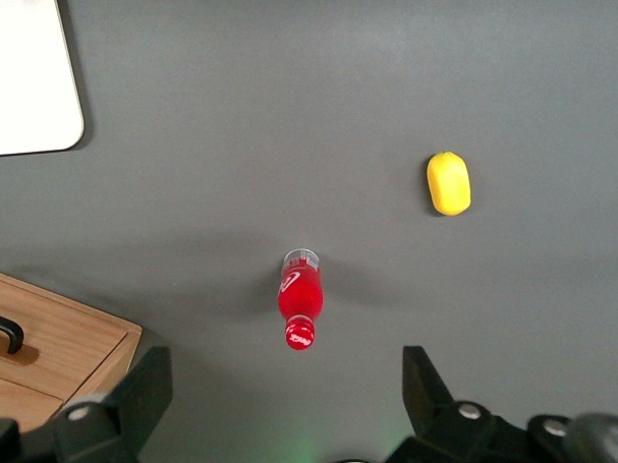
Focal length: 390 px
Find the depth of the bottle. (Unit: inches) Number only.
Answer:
17.0
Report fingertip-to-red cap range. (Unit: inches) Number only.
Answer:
8.9
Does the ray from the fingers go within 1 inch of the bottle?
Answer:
no
